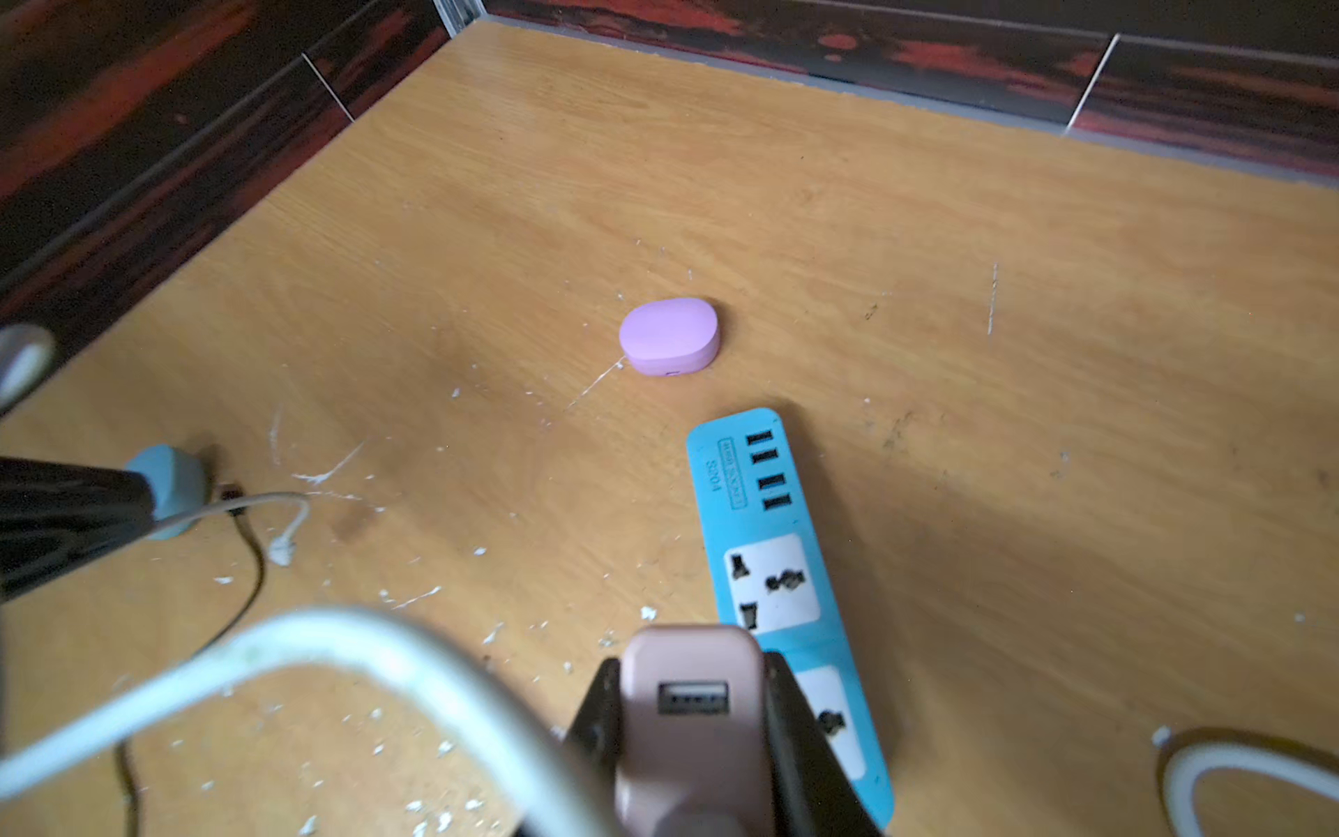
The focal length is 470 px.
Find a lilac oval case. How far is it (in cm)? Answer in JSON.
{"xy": [671, 329], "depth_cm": 27.8}
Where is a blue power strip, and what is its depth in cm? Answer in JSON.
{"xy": [769, 573], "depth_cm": 20.1}
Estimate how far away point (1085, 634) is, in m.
0.197
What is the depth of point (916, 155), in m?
0.342
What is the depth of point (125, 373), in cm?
39.3
